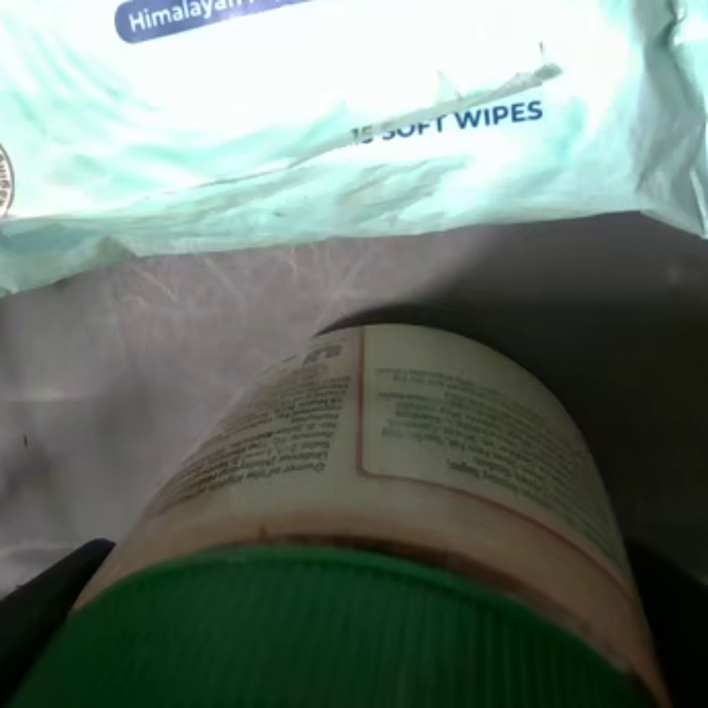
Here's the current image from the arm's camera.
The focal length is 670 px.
If this photo were converted to a disparity image with closer points shown lighter, which would be darker, the green round lid or the pale blue pack?
A. the green round lid
B. the pale blue pack
B
Which side edge of the image is the pale blue pack not close to, right or left?
A. left
B. right
B
After a 90-degree clockwise rotation of the image, is the pale blue pack positioned below or above the green round lid?
A. above
B. below
A
Does the green round lid miss out on being the less distant of it and the pale blue pack from the lens?
A. yes
B. no
B
